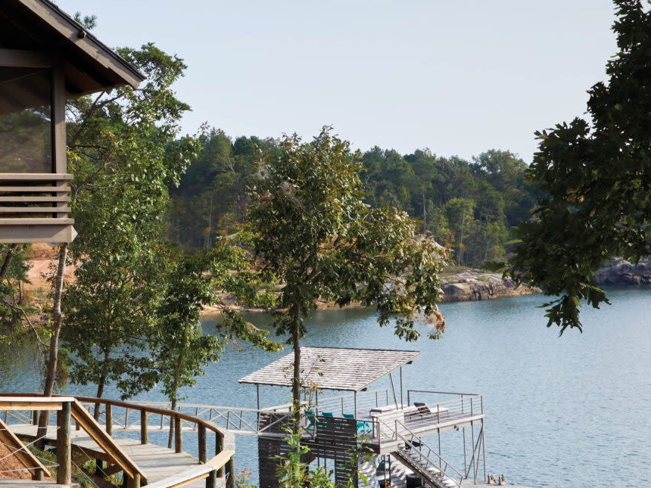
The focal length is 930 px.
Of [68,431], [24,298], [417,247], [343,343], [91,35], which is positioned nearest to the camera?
[68,431]

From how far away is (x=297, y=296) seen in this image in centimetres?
2128

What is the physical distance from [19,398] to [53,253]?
121 ft

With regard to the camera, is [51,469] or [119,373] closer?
[51,469]

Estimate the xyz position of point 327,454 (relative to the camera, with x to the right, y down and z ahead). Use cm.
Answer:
(-3, 597, 2700)

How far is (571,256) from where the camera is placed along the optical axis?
1064 centimetres

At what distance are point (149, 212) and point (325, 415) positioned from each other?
332 inches

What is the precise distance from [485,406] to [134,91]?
23653 millimetres

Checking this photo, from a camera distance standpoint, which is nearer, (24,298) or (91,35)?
(91,35)

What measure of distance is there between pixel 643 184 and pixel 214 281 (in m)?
14.4

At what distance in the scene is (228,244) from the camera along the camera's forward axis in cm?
2320

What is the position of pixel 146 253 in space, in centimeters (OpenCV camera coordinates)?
(-470, 27, 2401)

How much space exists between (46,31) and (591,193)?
7346 millimetres

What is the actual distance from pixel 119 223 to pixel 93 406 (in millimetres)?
4464

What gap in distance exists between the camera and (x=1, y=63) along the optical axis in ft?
40.2

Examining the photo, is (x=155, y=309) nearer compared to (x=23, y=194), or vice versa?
(x=23, y=194)

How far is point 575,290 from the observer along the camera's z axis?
10641 mm

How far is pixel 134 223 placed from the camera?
2217 cm

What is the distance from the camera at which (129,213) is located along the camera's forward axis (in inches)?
856

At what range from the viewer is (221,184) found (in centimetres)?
7330

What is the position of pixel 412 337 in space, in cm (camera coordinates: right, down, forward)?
(190, 213, 2192)

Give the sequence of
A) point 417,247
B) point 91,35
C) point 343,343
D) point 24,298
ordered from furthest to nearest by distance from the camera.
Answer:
point 343,343, point 24,298, point 417,247, point 91,35

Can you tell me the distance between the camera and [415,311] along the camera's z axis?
21.5m
